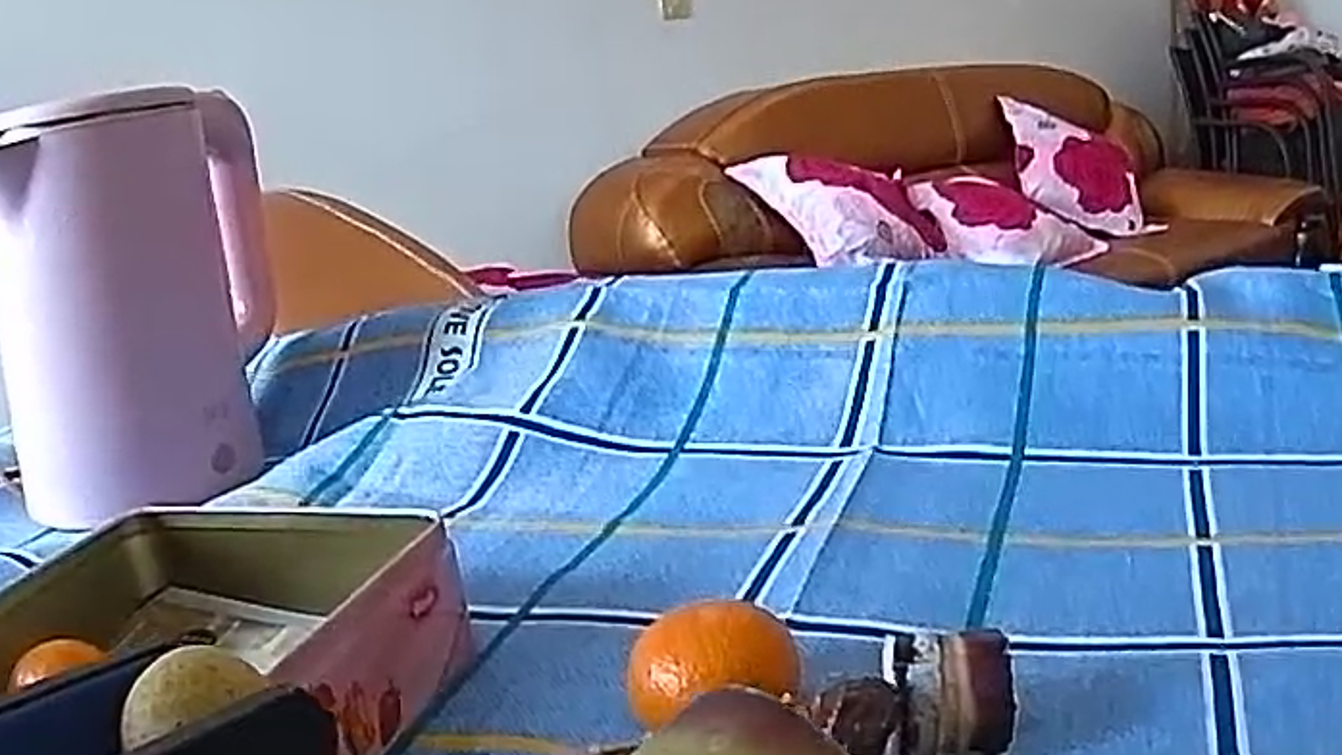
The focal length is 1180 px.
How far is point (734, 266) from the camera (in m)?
2.550
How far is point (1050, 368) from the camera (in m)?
0.522
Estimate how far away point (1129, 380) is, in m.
0.507
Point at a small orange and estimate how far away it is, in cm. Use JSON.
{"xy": [694, 650], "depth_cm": 31.2}
